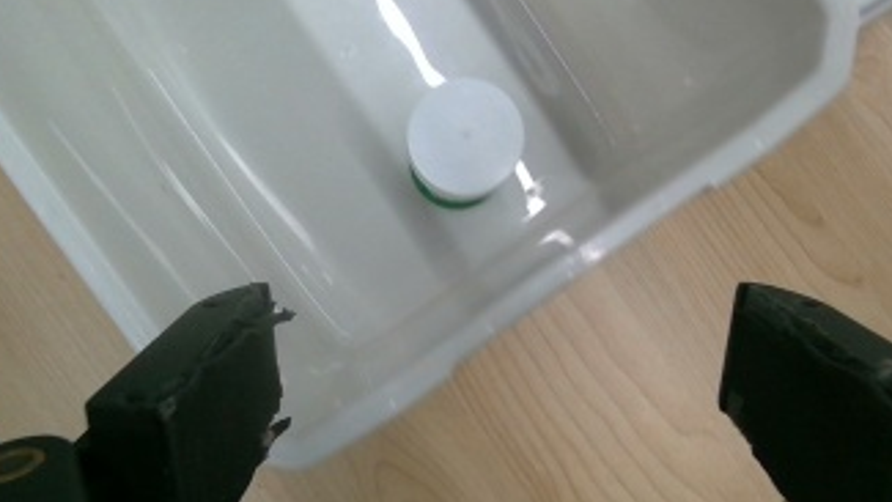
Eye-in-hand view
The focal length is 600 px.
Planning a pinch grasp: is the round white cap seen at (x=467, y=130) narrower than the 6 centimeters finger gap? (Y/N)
Y.

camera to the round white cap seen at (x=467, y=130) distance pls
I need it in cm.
About 20 centimeters.

